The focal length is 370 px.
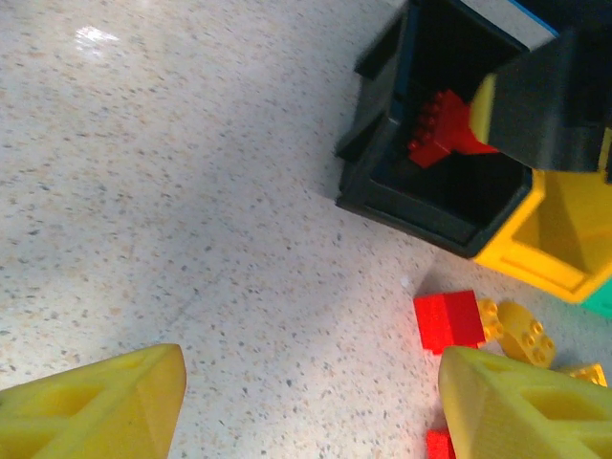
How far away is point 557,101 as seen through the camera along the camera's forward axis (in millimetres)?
160

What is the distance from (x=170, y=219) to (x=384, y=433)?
19.7 cm

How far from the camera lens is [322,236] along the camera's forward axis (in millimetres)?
269

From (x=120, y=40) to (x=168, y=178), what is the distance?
102 millimetres

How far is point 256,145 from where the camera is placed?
0.267 m

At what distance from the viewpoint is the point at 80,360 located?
189 millimetres

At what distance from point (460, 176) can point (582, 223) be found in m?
0.125

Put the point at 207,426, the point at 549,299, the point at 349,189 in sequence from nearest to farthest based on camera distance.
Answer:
the point at 207,426 < the point at 349,189 < the point at 549,299

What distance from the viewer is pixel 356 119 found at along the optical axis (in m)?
0.306

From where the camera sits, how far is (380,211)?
0.255m

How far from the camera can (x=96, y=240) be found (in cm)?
20.8

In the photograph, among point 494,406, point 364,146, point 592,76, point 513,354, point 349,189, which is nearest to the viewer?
point 494,406

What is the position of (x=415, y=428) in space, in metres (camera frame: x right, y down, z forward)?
(0.076, 0.139, 0.256)

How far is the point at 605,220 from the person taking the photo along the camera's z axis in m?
0.315

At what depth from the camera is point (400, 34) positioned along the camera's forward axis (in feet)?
0.885

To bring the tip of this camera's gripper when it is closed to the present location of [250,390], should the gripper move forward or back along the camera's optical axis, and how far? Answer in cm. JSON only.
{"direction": "forward", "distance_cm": 12.6}

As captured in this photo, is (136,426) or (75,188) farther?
(75,188)

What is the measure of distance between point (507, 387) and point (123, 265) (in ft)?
0.657

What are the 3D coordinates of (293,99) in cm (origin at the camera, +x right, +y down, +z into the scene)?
(-1.0, -10.1, 29.2)

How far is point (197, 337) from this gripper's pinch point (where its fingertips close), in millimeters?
141

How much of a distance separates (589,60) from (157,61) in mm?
247

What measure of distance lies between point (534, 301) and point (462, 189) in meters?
0.133

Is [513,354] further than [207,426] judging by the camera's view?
Yes

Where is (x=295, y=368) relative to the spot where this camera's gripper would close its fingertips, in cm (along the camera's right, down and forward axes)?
(-0.8, 5.4, 14.1)

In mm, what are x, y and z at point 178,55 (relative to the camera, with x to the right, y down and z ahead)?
(-90, -122, 261)

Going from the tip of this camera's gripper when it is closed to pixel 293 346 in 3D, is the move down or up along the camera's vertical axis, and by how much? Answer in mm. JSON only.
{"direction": "down", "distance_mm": 41}

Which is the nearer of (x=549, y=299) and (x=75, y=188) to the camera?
(x=75, y=188)
